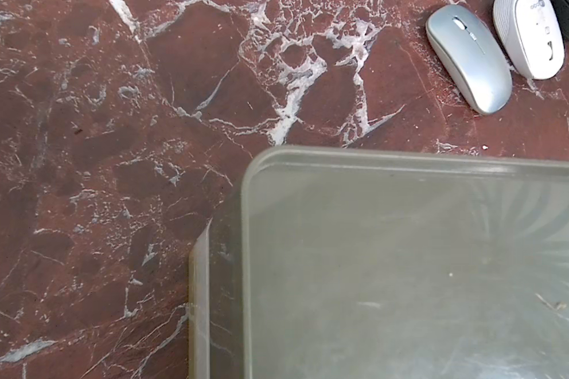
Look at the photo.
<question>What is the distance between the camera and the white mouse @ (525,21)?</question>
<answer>approximately 39.3 centimeters</answer>
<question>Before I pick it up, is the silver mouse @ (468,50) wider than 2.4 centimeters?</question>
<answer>yes</answer>
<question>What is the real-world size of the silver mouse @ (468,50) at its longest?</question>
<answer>approximately 11.1 centimeters</answer>
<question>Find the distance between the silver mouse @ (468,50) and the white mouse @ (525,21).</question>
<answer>approximately 7.9 centimeters</answer>
